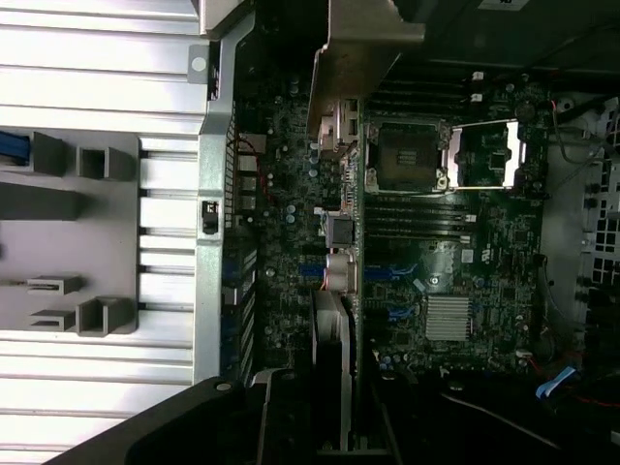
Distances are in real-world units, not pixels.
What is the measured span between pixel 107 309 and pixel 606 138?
50.5 cm

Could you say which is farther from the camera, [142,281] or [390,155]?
[142,281]

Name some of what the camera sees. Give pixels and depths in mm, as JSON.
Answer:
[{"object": "pale metal bracket", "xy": [362, 44], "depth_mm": 95}]

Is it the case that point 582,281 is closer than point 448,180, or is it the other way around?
point 448,180

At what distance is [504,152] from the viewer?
0.378 meters

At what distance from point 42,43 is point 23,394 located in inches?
14.56

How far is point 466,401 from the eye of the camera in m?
0.096

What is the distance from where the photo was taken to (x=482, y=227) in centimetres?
38.2

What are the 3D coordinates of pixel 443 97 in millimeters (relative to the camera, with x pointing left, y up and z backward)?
(-132, 137, -372)

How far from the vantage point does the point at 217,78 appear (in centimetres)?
24.2

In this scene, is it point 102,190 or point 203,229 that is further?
point 102,190

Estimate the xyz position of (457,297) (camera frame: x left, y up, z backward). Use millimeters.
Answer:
(-149, -61, -382)

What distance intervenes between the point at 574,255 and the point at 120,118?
497 millimetres

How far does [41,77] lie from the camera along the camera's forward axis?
0.388 m

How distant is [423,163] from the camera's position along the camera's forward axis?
0.376 meters

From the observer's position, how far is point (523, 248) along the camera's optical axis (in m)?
0.385

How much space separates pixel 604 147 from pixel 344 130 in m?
0.382

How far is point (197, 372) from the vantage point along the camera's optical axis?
23.4cm
